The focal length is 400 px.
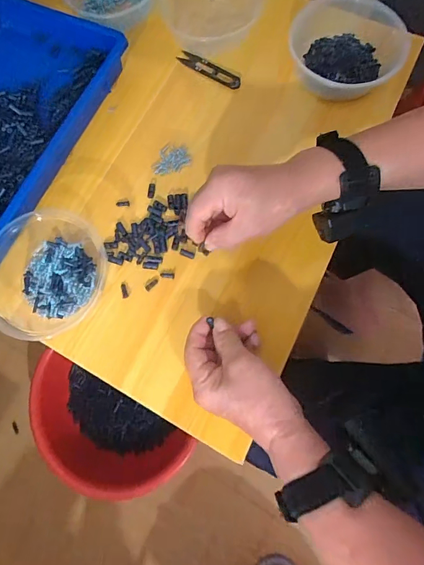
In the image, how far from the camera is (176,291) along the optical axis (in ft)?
1.530

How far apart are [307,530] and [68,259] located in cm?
33.6

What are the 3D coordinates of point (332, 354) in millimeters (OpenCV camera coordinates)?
(273, 152, 985)

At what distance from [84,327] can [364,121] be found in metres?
0.449

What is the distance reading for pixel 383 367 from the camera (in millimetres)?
534

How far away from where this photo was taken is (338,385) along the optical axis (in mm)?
527

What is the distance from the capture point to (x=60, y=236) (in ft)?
1.531

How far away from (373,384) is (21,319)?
16.63 inches

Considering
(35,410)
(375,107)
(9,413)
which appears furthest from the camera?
(9,413)

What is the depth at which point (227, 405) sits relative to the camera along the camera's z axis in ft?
1.237

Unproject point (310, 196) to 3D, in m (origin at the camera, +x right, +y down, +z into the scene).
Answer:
(0.091, -0.083, 0.367)

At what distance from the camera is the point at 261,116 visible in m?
0.498

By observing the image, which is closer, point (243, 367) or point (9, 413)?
point (243, 367)

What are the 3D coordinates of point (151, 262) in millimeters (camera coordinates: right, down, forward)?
(-73, -28, 467)

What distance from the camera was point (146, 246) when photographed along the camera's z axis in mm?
467

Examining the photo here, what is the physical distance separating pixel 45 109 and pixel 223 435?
0.451 m

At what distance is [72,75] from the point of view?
0.486 metres

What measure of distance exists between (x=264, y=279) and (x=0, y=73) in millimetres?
449

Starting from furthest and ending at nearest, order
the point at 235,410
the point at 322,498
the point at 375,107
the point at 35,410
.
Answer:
the point at 35,410 > the point at 375,107 > the point at 235,410 > the point at 322,498

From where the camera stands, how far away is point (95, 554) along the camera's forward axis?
0.927m

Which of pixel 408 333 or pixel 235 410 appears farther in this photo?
pixel 408 333

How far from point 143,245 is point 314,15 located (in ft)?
1.278

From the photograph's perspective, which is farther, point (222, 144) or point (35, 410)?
point (35, 410)
